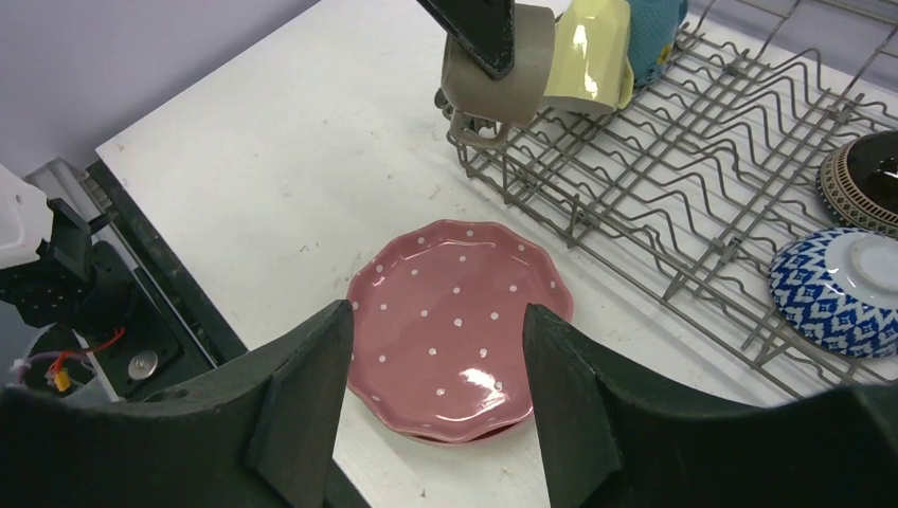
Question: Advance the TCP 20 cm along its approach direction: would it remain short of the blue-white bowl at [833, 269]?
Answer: No.

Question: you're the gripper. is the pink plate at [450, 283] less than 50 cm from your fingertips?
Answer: Yes.

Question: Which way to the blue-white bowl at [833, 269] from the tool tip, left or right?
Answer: right

